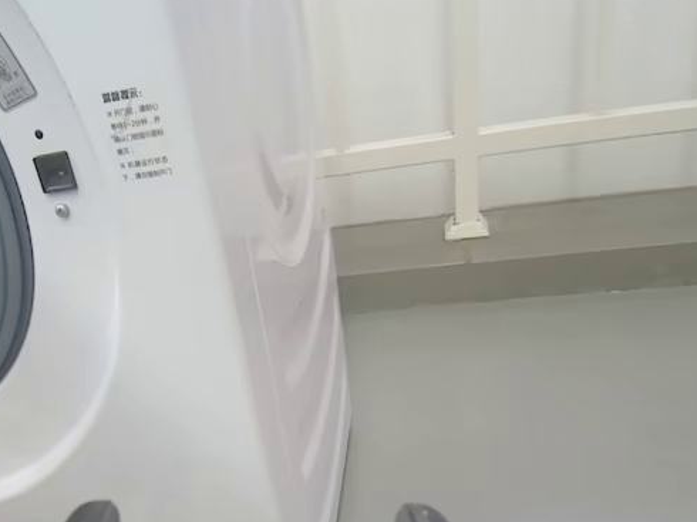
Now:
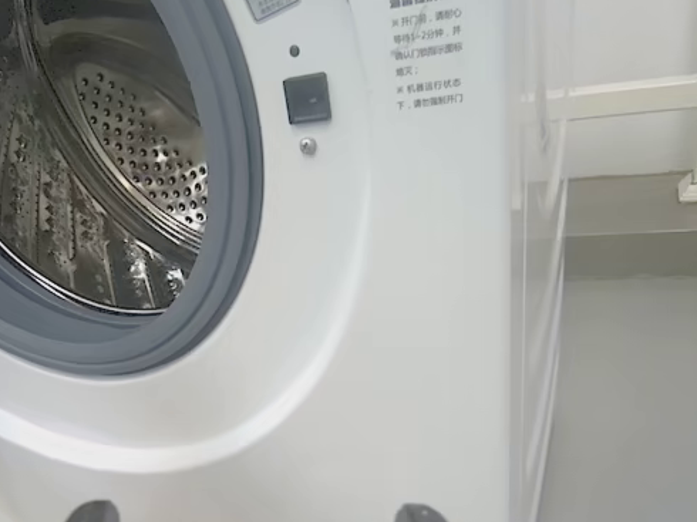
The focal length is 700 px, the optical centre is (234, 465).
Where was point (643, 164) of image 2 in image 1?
[417, 209]
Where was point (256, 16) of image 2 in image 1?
[3, 106]
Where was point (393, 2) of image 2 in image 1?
[105, 98]
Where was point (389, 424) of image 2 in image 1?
[167, 442]
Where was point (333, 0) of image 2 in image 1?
[60, 95]
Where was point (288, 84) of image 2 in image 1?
[37, 161]
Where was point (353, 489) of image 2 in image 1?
[149, 503]
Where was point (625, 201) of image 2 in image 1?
[405, 241]
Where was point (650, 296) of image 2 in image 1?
[431, 322]
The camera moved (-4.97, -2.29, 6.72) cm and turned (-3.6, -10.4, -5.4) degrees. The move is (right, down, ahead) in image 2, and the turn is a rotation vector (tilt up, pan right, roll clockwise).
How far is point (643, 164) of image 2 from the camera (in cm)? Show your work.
Match in image 1: (417, 209)
Lens distortion: too large to triangulate
Estimated depth ≈ 114.1 cm
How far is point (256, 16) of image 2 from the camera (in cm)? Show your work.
Match in image 1: (3, 106)
Lens distortion: small
Corrected for the turn = (3, 106) rotated by (3.6, 10.4, 5.4) degrees = (168, 49)
Shift in x = 168 - 256 = -88 px
Pixels from centre = 168 - 234 = -66 px
Depth = (focal length * move right - pixels from centre * move ahead) / shift = (700 * (-4.97) - (-66) * 6.72) / (-88) = (-3479 - (-443.52)) / (-88) = -3035.48 / (-88) = 34.5 cm
